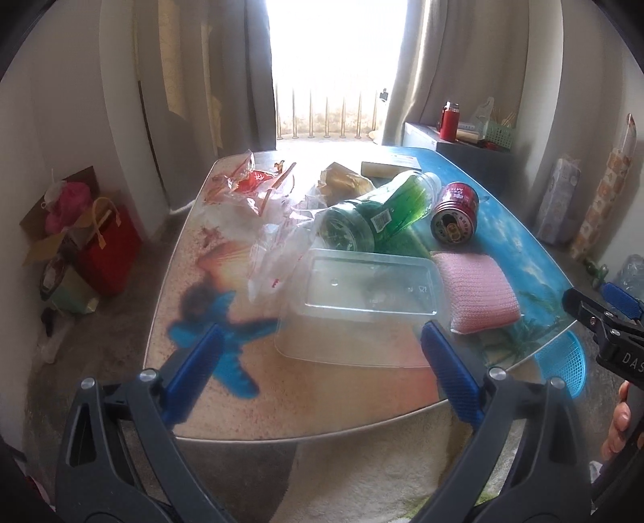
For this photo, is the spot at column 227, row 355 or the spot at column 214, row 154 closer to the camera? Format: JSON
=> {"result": "spot at column 227, row 355"}
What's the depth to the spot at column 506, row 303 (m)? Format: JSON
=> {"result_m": 0.204}
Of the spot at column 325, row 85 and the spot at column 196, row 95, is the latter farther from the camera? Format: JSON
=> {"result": false}
